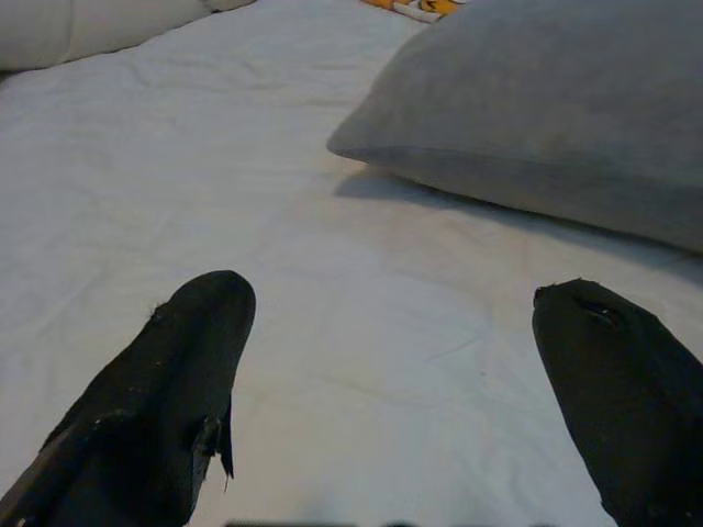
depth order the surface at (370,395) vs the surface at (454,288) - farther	surface at (454,288)
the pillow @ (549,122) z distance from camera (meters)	0.299
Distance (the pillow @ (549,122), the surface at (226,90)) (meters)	0.525
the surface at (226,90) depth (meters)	0.674
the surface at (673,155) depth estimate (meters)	0.265
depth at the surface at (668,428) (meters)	0.063
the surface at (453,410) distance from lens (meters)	0.277
